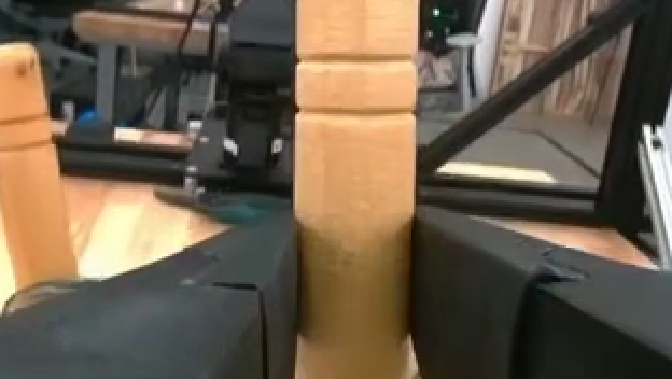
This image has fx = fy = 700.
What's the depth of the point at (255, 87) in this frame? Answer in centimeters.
66.5
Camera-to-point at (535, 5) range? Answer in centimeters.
455.1
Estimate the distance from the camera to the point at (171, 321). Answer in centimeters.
5.2
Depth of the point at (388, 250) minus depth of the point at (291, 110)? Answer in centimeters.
-57.9
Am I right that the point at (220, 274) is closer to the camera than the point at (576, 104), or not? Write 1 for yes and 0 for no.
1
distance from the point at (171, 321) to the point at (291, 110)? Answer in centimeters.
63.3
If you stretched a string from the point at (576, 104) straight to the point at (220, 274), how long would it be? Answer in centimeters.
538.9
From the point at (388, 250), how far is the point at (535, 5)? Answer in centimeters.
478.6
